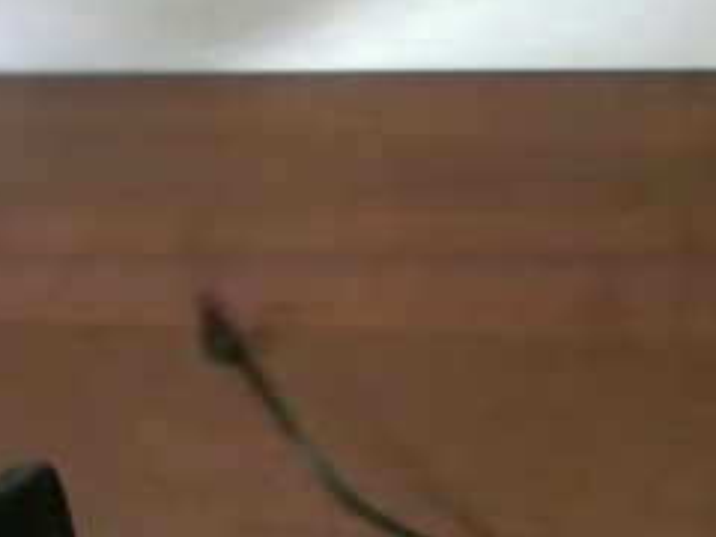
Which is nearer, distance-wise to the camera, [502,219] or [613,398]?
[613,398]

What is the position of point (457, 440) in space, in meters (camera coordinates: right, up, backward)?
(0.050, -0.083, -0.479)

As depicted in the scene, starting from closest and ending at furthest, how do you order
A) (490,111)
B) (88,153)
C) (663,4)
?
(663,4), (490,111), (88,153)

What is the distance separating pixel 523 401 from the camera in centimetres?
47.5

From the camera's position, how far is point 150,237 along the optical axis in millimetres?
558

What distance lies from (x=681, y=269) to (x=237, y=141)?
0.845 feet

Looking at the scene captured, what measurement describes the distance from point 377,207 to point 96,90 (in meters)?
0.192

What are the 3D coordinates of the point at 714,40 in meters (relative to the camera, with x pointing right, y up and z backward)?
(0.186, 0.118, -0.475)

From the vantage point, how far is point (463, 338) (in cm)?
49.3

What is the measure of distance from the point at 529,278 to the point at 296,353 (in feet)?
0.408

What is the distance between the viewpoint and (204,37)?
0.548m

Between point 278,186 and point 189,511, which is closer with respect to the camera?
point 189,511

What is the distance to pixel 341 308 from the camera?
0.516 meters

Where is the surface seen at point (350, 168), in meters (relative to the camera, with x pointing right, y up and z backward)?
(-0.002, 0.055, -0.540)

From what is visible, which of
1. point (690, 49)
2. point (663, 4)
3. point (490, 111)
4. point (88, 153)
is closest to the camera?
point (663, 4)

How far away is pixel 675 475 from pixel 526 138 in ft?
0.629

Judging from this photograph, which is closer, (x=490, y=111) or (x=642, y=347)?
(x=642, y=347)

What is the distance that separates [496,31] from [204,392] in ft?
0.780

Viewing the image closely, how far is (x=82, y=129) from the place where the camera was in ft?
1.945

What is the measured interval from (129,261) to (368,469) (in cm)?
17.7

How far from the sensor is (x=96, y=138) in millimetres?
589

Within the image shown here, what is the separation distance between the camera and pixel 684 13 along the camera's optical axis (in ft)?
1.493

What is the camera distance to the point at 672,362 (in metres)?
0.461
